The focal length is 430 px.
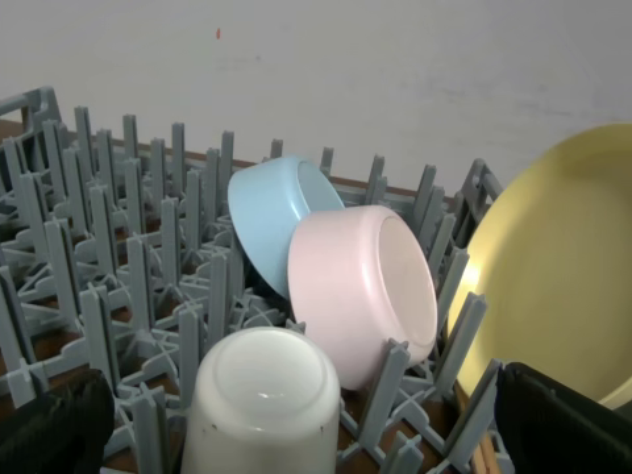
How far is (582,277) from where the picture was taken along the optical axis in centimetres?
26.1

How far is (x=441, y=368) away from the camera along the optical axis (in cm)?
29.1

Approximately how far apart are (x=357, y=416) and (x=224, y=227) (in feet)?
0.737

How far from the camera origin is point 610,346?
8.67 inches

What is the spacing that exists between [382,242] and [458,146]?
0.379 meters

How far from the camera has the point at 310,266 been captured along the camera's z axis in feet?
0.794

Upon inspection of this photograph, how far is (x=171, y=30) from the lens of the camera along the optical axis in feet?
1.710

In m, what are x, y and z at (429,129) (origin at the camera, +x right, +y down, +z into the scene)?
(0.150, -0.142, 0.572)

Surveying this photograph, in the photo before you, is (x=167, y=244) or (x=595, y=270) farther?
(x=167, y=244)

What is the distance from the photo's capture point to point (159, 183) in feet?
1.408

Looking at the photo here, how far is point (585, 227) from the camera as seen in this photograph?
27.3 cm

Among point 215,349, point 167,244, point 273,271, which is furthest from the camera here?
point 167,244

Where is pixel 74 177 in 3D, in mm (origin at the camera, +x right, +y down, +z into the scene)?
(-220, -55, 380)

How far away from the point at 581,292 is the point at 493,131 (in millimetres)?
364

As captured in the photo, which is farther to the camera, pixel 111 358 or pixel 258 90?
pixel 258 90

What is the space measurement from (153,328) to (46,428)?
242 mm

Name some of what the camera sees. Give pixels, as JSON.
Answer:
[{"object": "rack", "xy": [7, 263]}]

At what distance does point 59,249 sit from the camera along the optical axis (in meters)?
0.266
